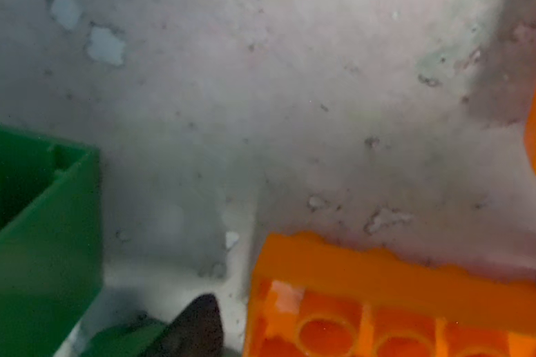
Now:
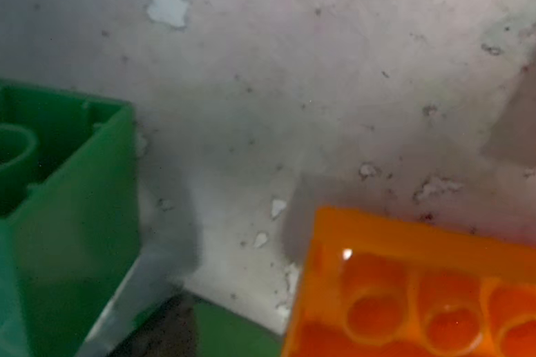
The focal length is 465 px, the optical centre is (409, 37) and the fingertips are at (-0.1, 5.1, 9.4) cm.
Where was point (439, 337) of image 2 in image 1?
out of view
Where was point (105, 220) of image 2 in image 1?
[68, 260]
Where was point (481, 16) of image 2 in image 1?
[414, 48]
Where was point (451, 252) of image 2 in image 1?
[400, 286]
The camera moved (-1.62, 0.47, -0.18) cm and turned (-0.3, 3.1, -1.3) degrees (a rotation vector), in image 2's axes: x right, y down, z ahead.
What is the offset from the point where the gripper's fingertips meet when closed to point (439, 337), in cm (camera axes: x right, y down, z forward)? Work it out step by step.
In image 1: out of view, so can't triangulate
Depth ~ 9.5 cm
Right of the camera ~ 0.6 cm
Down from the camera ~ 5.7 cm
Offset = (right, down, depth) - fingertips = (0.6, 5.7, 9.5) - (-0.1, 5.1, 9.4) = (0.7, 0.6, 0.1) cm
Is that point where the fingertips would close? yes
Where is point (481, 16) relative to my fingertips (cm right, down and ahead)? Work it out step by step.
In image 1: (414, 48)
Lens distortion: small
With the camera's turn undone = (414, 48) rotated by (0.3, -3.1, 1.3) degrees = (389, 45)
Parallax in x = 389 - 481 = -92 px
Pixels from centre = 389 - 409 = -20 px
Depth = (focal length * move right - pixels from centre * move ahead) / parallax = (465 * (-1.62) - (-20) * (-0.18)) / (-92) = (-753.3 - 3.6) / (-92) = -756.9 / (-92) = 8.2 cm
Right of the camera = (x - centre x) * depth / focal length = (481 - 409) * 8.2 / 465 = 1.3 cm
Down from the camera = (y - centre y) * depth / focal length = (16 - 37) * 8.2 / 465 = -0.4 cm
Offset = (right, down, depth) - fingertips = (1.3, -0.4, 8.2) - (-0.1, 5.1, 9.4) = (1.4, -5.5, -1.2) cm
Is that point where the fingertips would close? no
